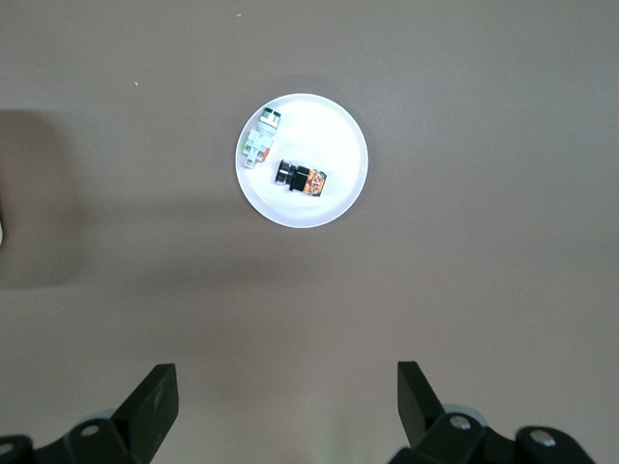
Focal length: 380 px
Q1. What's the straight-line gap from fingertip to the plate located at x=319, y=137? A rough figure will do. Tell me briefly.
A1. The separation between the fingertips and the plate located at x=319, y=137 measures 41 cm.

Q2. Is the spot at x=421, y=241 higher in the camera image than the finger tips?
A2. Yes.

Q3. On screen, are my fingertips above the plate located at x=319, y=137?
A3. No.

